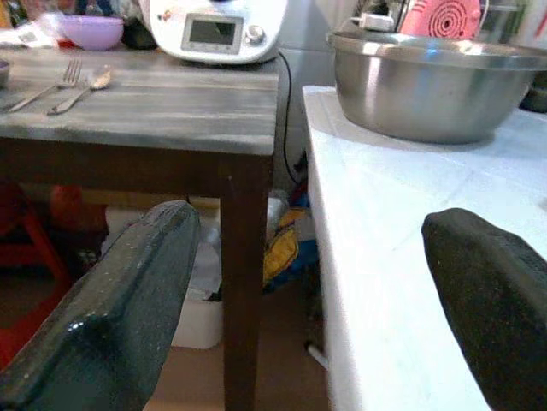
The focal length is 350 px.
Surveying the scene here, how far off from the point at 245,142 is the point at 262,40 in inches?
16.01

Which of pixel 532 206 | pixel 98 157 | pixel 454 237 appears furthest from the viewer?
pixel 98 157

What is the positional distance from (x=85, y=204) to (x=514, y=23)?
1.136m

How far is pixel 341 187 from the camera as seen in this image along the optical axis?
1.049 feet

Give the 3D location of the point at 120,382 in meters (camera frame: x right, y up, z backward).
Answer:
(-0.027, -0.032, -0.060)

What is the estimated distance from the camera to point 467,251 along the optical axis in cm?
7.9

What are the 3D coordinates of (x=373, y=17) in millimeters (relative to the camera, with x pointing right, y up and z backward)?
(208, 382, -723)

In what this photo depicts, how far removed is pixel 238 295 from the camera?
1.863 feet

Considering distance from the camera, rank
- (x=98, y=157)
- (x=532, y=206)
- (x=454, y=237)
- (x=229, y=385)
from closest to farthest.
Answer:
(x=454, y=237) < (x=532, y=206) < (x=98, y=157) < (x=229, y=385)

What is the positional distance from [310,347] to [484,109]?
774mm

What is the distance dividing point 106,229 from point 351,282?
3.397ft

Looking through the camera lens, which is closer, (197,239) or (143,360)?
(143,360)

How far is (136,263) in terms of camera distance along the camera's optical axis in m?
0.065

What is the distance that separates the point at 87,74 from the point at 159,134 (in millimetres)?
334

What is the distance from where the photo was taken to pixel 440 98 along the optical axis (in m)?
0.388

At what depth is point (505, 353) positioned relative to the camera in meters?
0.067

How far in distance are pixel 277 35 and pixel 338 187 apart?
51.8cm

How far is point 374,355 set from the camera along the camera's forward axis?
0.551ft

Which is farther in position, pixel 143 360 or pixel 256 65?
pixel 256 65

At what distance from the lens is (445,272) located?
0.089 m

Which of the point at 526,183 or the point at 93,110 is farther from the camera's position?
the point at 93,110

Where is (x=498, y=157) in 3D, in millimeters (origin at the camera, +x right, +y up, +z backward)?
(264, 50, -407)

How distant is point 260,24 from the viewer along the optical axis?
71.9 centimetres
